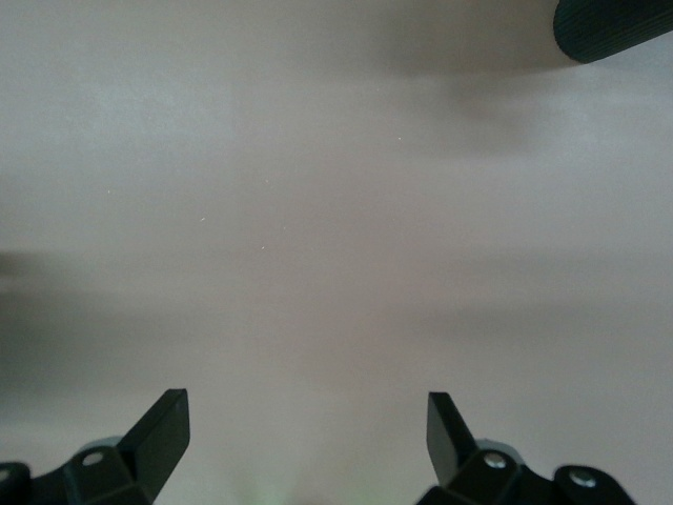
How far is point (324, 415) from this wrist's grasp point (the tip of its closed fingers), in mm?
491

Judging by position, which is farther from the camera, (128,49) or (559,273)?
(559,273)

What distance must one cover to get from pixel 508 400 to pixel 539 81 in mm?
452

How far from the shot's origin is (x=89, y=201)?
550 mm

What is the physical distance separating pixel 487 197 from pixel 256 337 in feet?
1.25

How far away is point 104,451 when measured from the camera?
4.98 inches

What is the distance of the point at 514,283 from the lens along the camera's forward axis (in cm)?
57.3

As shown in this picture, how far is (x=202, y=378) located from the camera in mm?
606

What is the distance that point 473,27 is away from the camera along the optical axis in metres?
0.50

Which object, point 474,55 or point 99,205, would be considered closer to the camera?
point 474,55

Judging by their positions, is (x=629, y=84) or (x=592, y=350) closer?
(x=629, y=84)

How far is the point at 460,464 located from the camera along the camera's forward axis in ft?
0.37

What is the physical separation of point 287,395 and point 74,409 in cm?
33.0

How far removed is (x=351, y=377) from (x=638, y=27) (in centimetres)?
52.9

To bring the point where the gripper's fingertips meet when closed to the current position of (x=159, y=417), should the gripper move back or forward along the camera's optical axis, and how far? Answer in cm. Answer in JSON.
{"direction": "back", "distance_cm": 3.6}

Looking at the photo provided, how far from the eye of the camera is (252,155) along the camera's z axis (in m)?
0.54

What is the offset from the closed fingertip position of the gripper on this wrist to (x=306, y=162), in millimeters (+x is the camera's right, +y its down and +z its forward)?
(-32, -181, 376)

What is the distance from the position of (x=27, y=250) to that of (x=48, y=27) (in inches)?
11.58

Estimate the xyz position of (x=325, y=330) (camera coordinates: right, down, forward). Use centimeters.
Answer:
(-2.0, 11.1, 58.9)

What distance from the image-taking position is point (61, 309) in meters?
0.58

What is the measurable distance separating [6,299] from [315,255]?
0.45m

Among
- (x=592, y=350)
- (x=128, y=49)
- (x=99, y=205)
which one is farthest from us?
(x=592, y=350)

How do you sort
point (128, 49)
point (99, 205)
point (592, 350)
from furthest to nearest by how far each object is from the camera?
1. point (592, 350)
2. point (99, 205)
3. point (128, 49)

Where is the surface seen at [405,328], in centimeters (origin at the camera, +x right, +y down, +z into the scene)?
(9.6, 10.8, 58.8)

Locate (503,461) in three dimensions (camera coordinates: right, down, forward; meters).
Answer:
(0.042, 0.053, 0.103)

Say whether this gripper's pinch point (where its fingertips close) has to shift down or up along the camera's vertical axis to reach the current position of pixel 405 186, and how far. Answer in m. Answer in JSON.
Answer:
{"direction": "up", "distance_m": 0.150}

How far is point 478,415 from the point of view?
2.025ft
